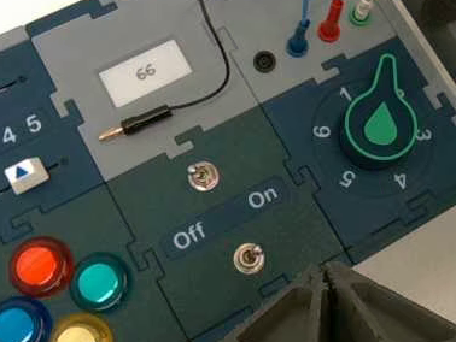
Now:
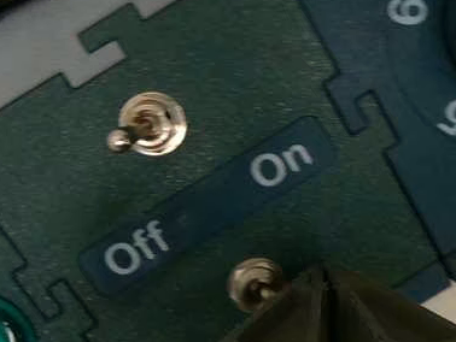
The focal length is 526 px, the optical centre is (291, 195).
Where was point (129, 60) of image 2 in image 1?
[195, 149]
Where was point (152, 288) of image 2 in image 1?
[195, 257]
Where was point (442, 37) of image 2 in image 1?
[338, 143]
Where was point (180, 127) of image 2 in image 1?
[216, 178]
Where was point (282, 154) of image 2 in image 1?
[263, 192]
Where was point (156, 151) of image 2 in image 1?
[204, 188]
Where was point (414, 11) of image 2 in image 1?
[324, 131]
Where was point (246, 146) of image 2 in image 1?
[246, 188]
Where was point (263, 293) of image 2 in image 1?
[251, 261]
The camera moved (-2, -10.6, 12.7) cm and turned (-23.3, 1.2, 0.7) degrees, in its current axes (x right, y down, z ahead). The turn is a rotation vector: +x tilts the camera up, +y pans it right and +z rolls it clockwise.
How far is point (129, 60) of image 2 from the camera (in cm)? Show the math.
Match in image 1: (195, 149)
Lens distortion: small
With the camera's turn undone = (195, 149) rotated by (23.3, -1.2, -0.7) degrees = (168, -87)
Disparity in y = -87 - 60 = -147 px
Pixels from centre = -87 - 195 = -282 px
Depth = (focal length × move down - pixels from centre × move ahead) / disparity = (526 × (-10.6) - (-282) × 12.7) / (-147) = (-5575.6 - (-3581.4)) / (-147) = -1994.2 / (-147) = 13.6 cm
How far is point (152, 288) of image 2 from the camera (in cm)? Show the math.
Match in image 1: (195, 257)
Lens distortion: small
With the camera's turn undone = (195, 257) rotated by (23.3, -1.2, -0.7) degrees = (179, 40)
Disparity in y = 40 - 288 = -248 px
Pixels from centre = 40 - 195 = -155 px
Depth = (focal length × move down - pixels from centre × move ahead) / disparity = (526 × (-10.6) - (-155) × 12.7) / (-248) = (-5575.6 - (-1968.5)) / (-248) = -3607.1 / (-248) = 14.5 cm
